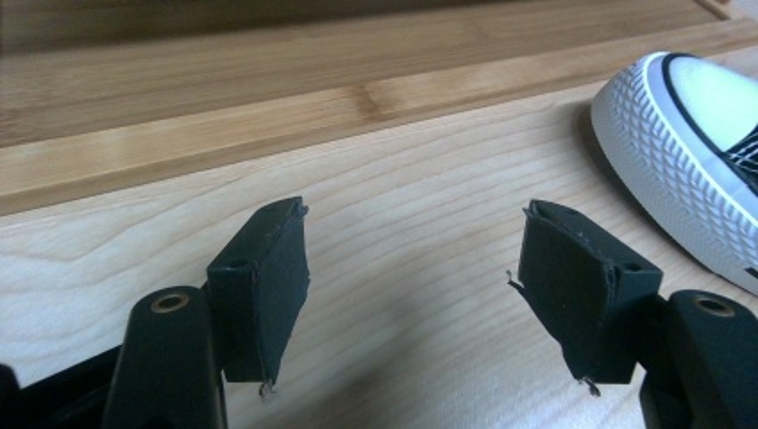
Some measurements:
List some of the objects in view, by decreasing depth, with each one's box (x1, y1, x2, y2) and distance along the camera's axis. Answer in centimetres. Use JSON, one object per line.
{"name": "bamboo wooden tray", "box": [0, 0, 758, 427], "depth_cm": 17.3}
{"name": "white textured shoe", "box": [592, 52, 758, 295], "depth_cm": 14.6}

